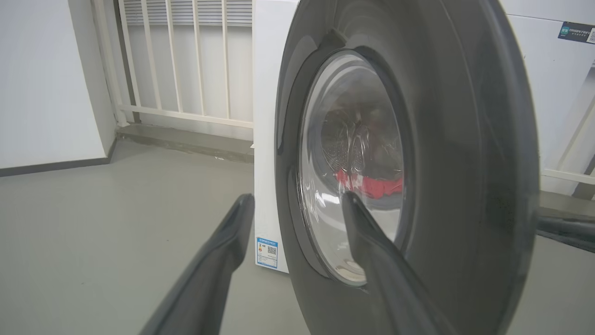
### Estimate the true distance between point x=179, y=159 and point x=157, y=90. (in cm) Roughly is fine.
Around 42 cm, point to point.

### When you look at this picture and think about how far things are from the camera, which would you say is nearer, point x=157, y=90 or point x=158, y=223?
Point x=158, y=223 is closer to the camera.

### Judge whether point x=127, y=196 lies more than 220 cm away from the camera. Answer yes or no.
no

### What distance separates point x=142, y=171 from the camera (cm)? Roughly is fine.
Estimated at 121 cm.

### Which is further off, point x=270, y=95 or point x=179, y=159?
My answer is point x=179, y=159.

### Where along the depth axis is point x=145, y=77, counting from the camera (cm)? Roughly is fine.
Around 127 cm.

